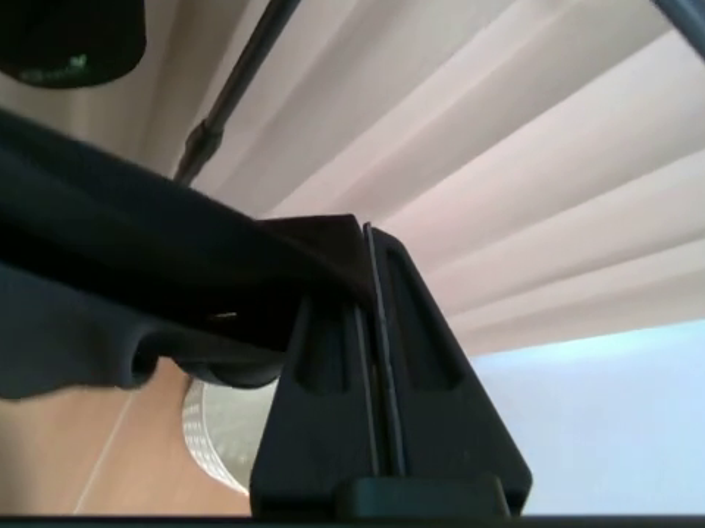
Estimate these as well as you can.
depth of the spot at (516,365):
135 cm
greater camera distance (the spot at (539,445), the spot at (357,110)):
the spot at (539,445)
closer to camera (the spot at (638,204) vs the spot at (31,417)):
the spot at (638,204)
the spot at (400,112) distance from lens:
74 cm
the spot at (472,301) depth (from camera):
121 cm
distance the spot at (516,365) to the spot at (472,301):
29 cm
